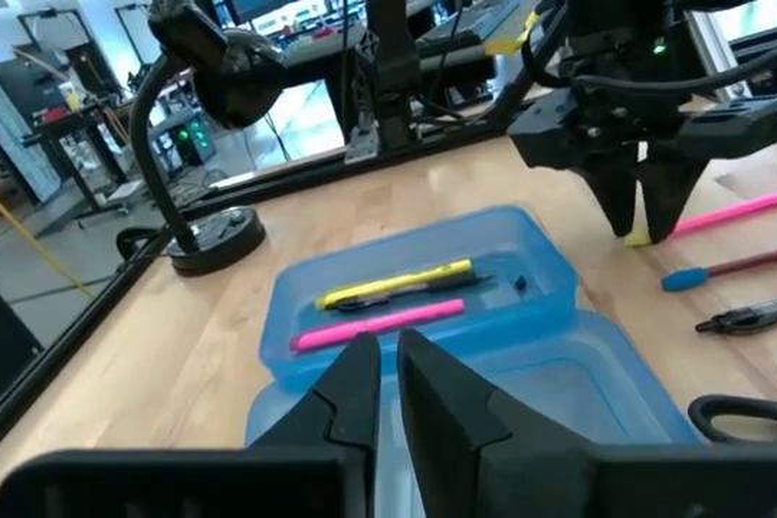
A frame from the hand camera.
- If a card slides sideways across the lens and the dark pen located at x=743, y=321 is still visible after the pink pen located at x=330, y=335 is hidden, which side did the card come from, right or left?
(a) left
(b) right
- a
- Which of the yellow pen located at x=379, y=287 or the dark pen located at x=743, y=321 would a ball rolled straight from the camera at constant speed take longer to hit, if aimed at each in turn?
(a) the dark pen
(b) the yellow pen
- b
- Would the dark pen located at x=743, y=321 appear on the left or right if this photo were shown mirrored?
(a) right
(b) left
- b
